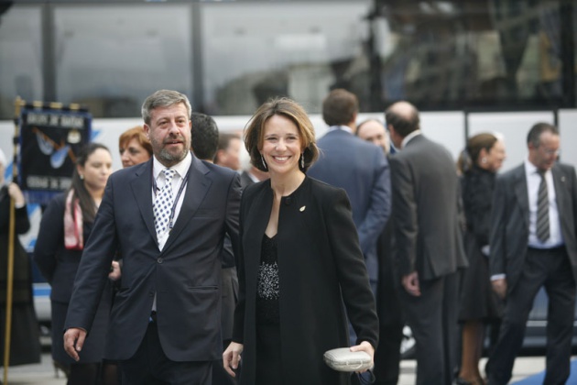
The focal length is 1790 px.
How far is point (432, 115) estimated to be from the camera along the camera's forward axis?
68.6 ft

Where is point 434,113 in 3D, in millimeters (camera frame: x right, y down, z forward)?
(1715, -930, 20960)

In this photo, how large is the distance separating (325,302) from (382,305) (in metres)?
6.19

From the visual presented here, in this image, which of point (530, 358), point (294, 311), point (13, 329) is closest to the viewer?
point (294, 311)

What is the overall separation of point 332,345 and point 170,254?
45.7 inches

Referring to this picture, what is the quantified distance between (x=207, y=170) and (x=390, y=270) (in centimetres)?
507

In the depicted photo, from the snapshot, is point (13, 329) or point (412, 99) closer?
point (13, 329)

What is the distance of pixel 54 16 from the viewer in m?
21.1

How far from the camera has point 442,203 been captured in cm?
1259

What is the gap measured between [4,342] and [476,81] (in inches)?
320

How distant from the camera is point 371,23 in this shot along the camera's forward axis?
69.5 ft

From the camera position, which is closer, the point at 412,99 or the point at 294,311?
the point at 294,311

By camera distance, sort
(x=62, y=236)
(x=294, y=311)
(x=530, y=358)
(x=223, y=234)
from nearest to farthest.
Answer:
(x=294, y=311) < (x=223, y=234) < (x=62, y=236) < (x=530, y=358)

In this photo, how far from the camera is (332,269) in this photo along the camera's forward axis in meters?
7.11

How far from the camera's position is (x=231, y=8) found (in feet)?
69.4

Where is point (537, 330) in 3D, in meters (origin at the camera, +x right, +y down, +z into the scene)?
(2.62, 1.45, 18.80)

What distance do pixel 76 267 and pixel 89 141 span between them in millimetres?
5031

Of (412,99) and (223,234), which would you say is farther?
(412,99)

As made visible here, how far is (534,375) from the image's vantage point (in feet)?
52.0

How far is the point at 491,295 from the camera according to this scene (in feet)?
51.1

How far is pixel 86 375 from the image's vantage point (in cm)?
1078

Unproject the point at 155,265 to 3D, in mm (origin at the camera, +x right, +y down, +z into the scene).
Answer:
(-587, 321, 7865)

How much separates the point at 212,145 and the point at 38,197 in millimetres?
6041
